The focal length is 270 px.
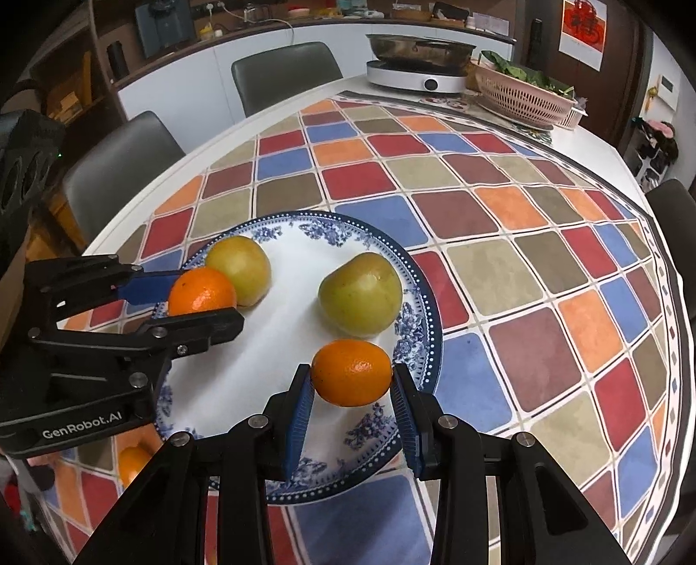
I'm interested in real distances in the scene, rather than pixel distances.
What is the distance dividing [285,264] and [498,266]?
173 millimetres

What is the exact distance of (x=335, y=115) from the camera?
38.6 cm

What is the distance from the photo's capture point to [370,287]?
140 mm

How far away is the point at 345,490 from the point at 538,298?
0.636ft

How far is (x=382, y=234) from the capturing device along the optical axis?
7.85 inches

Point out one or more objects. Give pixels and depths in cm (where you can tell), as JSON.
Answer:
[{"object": "smaller orange", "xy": [351, 378], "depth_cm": 10.3}, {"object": "counter", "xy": [582, 147]}]

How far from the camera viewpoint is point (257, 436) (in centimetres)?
7.1

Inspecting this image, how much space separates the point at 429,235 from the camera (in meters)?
0.217

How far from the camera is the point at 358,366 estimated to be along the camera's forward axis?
0.341ft

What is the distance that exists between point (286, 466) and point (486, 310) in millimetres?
166

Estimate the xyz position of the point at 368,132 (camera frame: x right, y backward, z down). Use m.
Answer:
(0.024, -0.335, -0.242)

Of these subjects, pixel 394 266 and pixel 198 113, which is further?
pixel 198 113

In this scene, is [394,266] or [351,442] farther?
[394,266]

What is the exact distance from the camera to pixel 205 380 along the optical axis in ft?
0.518

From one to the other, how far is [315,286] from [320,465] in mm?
120

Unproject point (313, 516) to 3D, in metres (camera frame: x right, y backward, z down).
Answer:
(-0.022, -0.115, 0.123)

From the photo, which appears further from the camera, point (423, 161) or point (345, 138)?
point (345, 138)

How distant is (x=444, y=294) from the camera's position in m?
0.187
